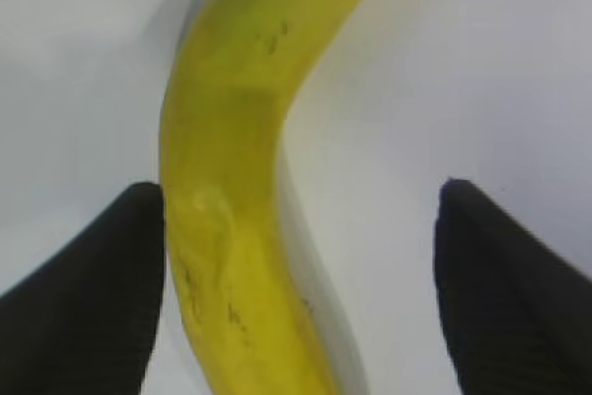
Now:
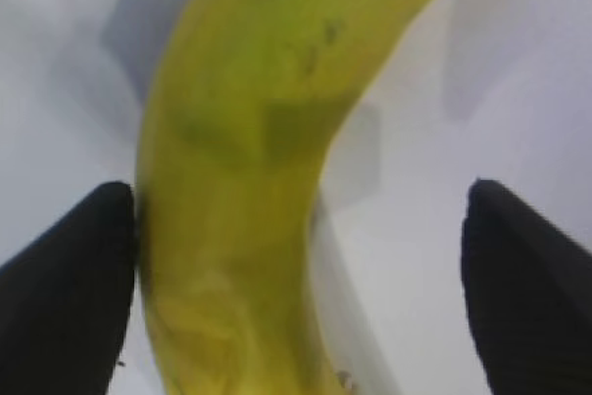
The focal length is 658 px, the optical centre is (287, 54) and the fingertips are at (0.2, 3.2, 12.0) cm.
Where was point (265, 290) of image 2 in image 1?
[244, 198]
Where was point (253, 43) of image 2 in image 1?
[237, 31]
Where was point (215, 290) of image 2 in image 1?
[211, 196]
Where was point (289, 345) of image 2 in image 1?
[260, 235]
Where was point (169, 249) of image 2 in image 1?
[180, 164]
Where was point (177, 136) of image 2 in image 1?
[188, 88]
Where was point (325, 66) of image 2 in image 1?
[282, 48]
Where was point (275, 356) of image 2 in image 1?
[250, 244]
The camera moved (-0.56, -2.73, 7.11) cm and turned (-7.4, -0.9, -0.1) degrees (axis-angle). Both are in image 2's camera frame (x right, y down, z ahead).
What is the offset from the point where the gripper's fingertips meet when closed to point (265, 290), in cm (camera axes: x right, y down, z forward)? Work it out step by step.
Match in image 1: (244, 198)
Lens distortion: small
Without the rotation = (244, 198) rotated by (7.4, 0.9, 0.1) degrees = (255, 111)
Disparity in y = 111 - 290 = -179 px
Pixels from centre = 111 - 54 = 57 px
Depth = (focal length * move down - pixels from centre * move ahead) / disparity = (658 * (-2.73) - 57 * 7.11) / (-179) = (-1796.34 - 405.27) / (-179) = -2201.61 / (-179) = 12.3 cm
Right of the camera = (x - centre x) * depth / focal length = (265 - 287) * 12.3 / 658 = -0.4 cm
Down from the camera = (y - centre y) * depth / focal length = (290 - 54) * 12.3 / 658 = 4.4 cm
Offset = (right, down, depth) - fingertips = (-0.4, 4.4, 12.3) - (0.2, 3.2, 12.0) = (-0.6, 1.2, 0.3) cm
Is that point where the fingertips would close? maybe
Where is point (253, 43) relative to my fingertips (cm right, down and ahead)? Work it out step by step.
Match in image 1: (237, 31)
Lens distortion: small
Without the rotation = (237, 31) rotated by (7.4, 0.9, 0.1) degrees = (247, -55)
Disparity in y = -55 - 43 = -98 px
Pixels from centre = -55 - 54 = -109 px
Depth = (focal length * move down - pixels from centre * move ahead) / disparity = (658 * (-2.73) - (-109) * 7.11) / (-98) = (-1796.34 - (-774.99)) / (-98) = -1021.35 / (-98) = 10.4 cm
Right of the camera = (x - centre x) * depth / focal length = (253 - 287) * 10.4 / 658 = -0.5 cm
Down from the camera = (y - centre y) * depth / focal length = (43 - 54) * 10.4 / 658 = -0.2 cm
Offset = (right, down, depth) - fingertips = (-0.5, -0.2, 10.4) - (0.2, 3.2, 12.0) = (-0.7, -3.4, -1.6) cm
Is that point where the fingertips would close? no
